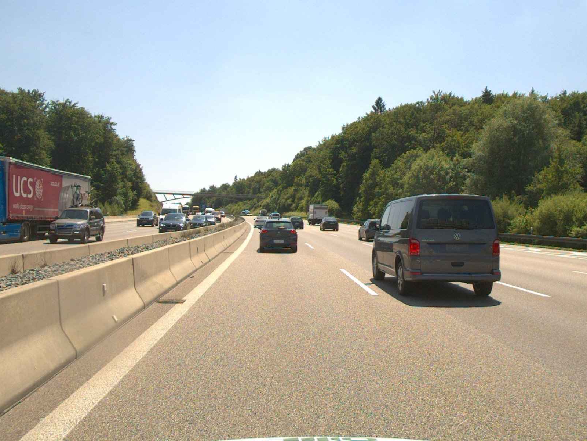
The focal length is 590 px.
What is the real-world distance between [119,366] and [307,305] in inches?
191

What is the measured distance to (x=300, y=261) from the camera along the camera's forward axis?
2119cm

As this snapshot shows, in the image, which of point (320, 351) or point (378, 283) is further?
point (378, 283)

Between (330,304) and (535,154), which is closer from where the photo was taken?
(330,304)

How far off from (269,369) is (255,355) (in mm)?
680

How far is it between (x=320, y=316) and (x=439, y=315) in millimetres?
1945

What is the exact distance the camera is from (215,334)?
7926 millimetres

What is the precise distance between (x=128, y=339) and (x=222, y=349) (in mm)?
1316

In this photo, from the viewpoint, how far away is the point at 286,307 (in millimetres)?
10178

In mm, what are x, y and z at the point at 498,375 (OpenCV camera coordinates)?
(2045, 1473, 5892)

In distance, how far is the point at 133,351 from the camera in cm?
683

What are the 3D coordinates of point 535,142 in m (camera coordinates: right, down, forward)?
(28.96, -8.89, 70.72)

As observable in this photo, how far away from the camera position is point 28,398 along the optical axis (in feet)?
16.2

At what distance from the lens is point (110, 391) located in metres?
5.24

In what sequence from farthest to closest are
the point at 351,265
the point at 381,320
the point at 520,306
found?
the point at 351,265
the point at 520,306
the point at 381,320

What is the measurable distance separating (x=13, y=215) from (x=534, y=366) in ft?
94.2

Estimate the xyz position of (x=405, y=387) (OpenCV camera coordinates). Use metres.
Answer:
(1.04, 1.48, 5.51)

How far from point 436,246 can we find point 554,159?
54.1 metres

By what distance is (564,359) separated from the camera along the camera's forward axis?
6.61 meters

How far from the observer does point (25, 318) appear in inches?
211

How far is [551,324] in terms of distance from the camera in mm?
8735

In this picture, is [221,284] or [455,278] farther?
[221,284]

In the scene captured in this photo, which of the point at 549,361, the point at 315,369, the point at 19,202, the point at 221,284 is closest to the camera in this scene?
the point at 315,369
